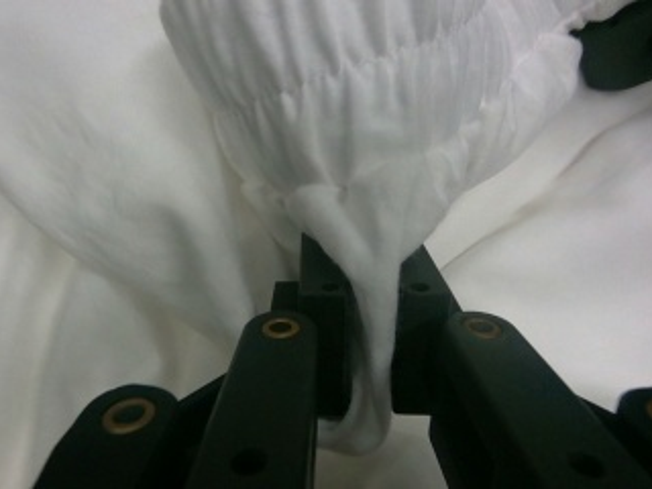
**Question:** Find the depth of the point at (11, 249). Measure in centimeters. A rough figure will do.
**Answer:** Roughly 13 cm.

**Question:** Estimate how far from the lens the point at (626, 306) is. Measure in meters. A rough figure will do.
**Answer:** Roughly 0.14 m.

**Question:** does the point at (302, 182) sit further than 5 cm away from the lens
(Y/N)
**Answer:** Y.

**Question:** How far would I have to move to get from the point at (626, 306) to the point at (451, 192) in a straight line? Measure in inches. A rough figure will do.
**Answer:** Roughly 4 in.

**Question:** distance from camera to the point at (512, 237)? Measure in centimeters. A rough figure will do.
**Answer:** Roughly 14 cm.

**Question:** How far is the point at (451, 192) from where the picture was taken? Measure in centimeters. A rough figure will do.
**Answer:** Roughly 10 cm.

